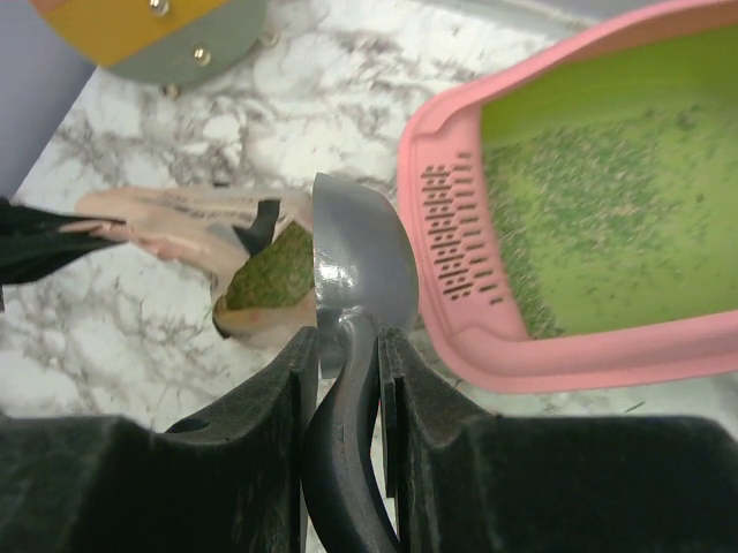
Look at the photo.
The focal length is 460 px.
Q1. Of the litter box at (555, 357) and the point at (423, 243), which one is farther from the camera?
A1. The point at (423, 243).

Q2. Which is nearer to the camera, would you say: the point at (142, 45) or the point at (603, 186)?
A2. The point at (603, 186).

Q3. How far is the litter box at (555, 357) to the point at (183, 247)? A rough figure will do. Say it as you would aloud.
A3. Twenty-six centimetres.

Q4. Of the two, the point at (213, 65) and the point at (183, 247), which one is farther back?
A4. The point at (213, 65).

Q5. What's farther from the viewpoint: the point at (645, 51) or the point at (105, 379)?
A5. The point at (105, 379).

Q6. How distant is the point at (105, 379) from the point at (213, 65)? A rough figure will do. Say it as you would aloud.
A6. Forty-one centimetres.

